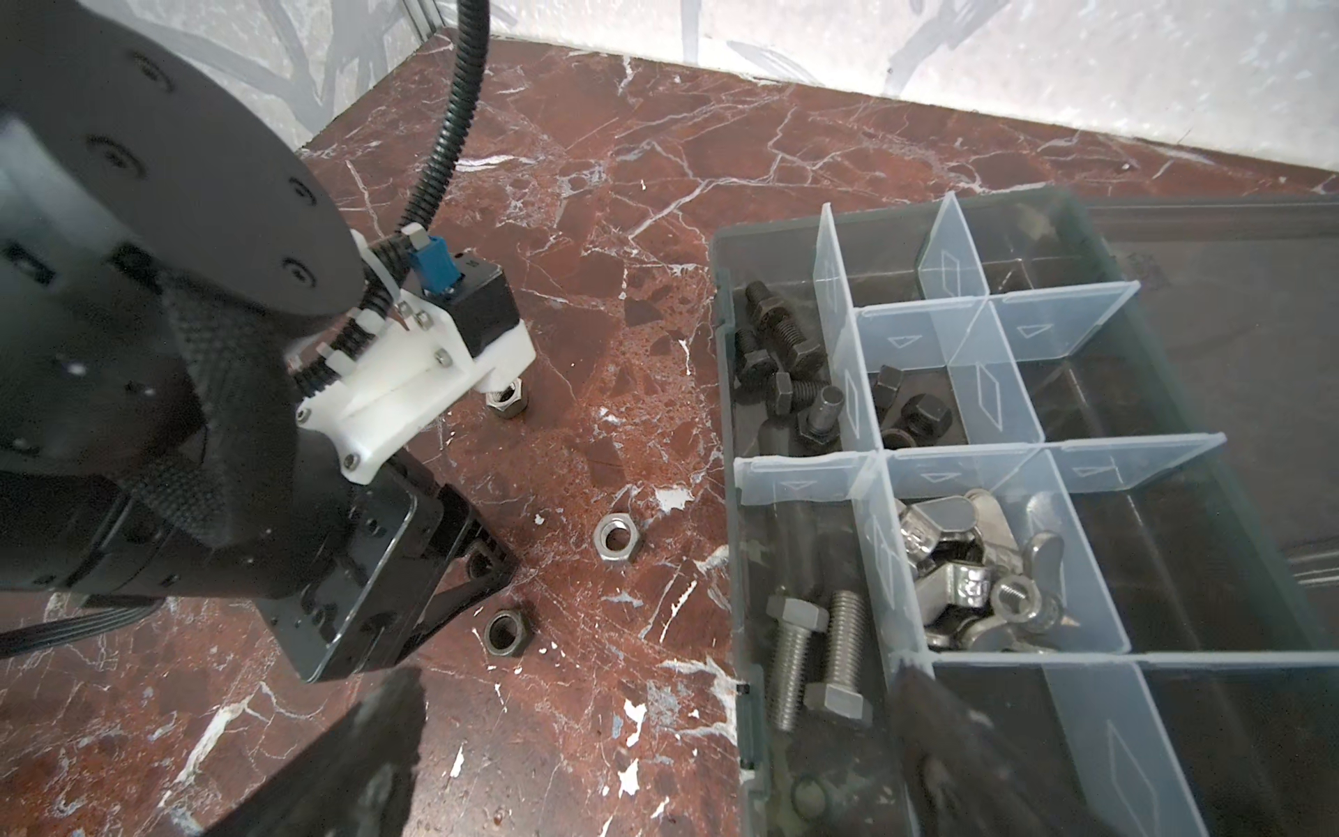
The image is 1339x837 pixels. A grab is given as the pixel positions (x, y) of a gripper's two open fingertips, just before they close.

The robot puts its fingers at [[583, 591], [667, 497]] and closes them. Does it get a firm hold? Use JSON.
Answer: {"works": false, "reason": "blocked"}

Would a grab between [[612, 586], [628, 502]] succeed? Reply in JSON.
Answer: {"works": true}

